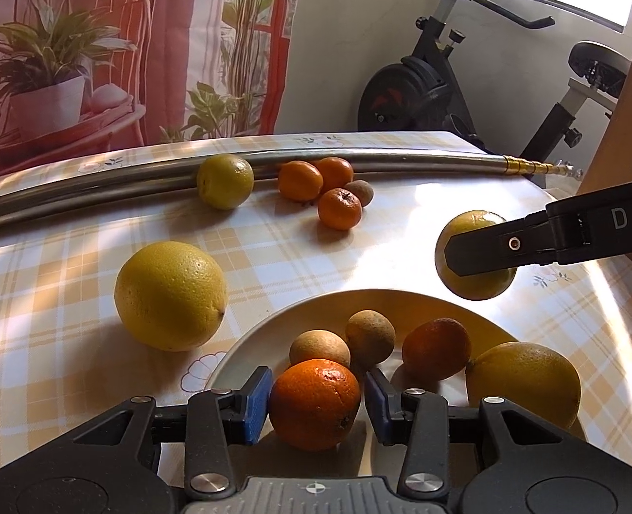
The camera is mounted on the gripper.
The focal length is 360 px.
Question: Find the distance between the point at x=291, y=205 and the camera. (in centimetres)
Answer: Depth: 32.0 centimetres.

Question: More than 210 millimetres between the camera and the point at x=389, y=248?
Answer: yes

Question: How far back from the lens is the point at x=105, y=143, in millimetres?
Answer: The depth is 578 millimetres.

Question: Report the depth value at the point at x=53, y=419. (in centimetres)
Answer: 13.2 centimetres or so.

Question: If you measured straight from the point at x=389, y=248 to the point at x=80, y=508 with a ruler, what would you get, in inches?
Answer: About 10.9 inches.

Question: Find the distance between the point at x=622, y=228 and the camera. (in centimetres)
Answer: Somewhere near 7.8 centimetres.

